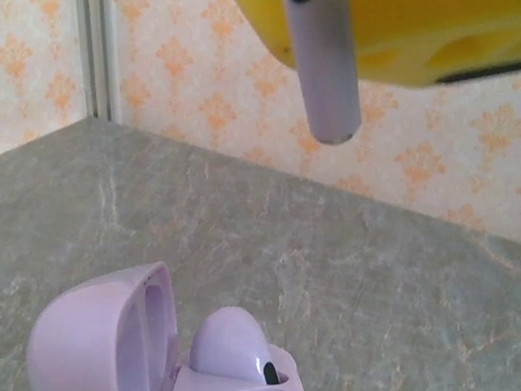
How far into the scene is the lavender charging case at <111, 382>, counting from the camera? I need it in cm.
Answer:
Roughly 5.5 cm.
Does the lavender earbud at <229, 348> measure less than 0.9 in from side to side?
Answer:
Yes
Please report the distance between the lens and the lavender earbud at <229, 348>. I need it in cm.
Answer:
It's roughly 7.8 cm from the lens.
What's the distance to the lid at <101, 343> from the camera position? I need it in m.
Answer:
About 0.057 m from the camera.
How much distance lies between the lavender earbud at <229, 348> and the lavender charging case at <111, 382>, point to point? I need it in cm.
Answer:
About 2.7 cm, straight-line.
